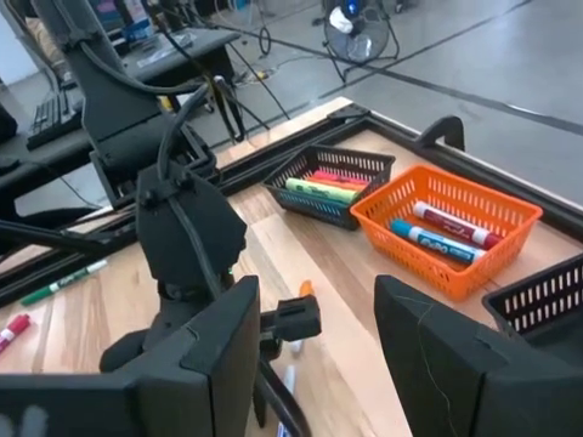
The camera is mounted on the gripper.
The green Expo marker at (85, 272) appears at a camera distance of 603 mm.
The breadth of the orange basket at (492, 210) is about 152 mm.
The vector from the small black slotted plastic basket at (357, 164) to the green Expo marker at (85, 272) has a length of 440 mm.
